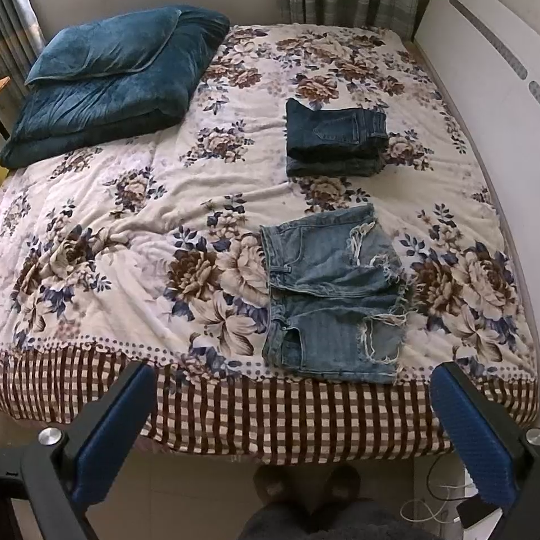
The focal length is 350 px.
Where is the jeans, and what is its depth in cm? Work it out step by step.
Location: (333, 266)
Endpoints: (271, 295), (404, 293)
Size in pixels = sqrt((404 - 271)**2 + (295 - 293)**2) = 133 px
True size ~ 30.6 cm
Depth = focal length * true size / size in pixels = 350 * 30.6 / 133 = 80.5 cm
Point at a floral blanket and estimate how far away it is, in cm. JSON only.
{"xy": [115, 254], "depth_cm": 85.2}
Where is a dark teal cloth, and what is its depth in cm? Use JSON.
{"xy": [121, 43], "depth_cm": 103.6}
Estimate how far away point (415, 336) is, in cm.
73.9
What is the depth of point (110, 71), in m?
1.063
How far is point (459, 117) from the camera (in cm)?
114.0
